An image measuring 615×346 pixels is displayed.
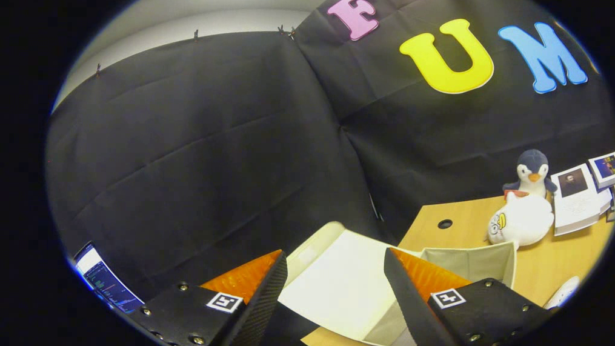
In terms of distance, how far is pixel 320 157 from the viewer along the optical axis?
3.055 feet

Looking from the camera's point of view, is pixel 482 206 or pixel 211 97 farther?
pixel 211 97

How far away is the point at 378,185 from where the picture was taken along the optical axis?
40.37 inches

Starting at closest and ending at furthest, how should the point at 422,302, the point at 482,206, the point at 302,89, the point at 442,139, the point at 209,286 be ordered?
the point at 422,302
the point at 209,286
the point at 482,206
the point at 442,139
the point at 302,89

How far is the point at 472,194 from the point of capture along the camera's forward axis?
615 millimetres

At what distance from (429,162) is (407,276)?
2.653 feet

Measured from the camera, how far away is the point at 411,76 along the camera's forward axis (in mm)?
626

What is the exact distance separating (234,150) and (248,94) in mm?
301

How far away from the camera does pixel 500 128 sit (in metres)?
0.428

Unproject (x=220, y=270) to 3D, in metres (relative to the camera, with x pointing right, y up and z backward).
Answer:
(-0.357, -0.429, -0.638)

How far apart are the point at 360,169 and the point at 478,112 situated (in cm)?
66.0

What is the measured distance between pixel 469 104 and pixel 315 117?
0.695 m

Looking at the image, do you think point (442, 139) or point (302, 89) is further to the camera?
point (302, 89)

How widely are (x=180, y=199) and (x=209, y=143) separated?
265 mm

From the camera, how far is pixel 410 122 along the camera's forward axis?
73.2 cm

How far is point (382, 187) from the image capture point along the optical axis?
1.015m

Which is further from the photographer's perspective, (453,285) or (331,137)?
(331,137)

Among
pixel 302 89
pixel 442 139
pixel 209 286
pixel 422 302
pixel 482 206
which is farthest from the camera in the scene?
pixel 302 89

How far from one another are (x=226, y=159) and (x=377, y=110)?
69.9 cm

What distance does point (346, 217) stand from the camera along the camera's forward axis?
0.940m

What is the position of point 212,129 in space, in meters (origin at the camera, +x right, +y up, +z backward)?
(-0.386, 0.197, -0.717)

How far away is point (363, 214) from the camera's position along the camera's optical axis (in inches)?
38.58

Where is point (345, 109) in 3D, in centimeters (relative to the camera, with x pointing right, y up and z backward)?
(19.1, 37.8, -97.5)
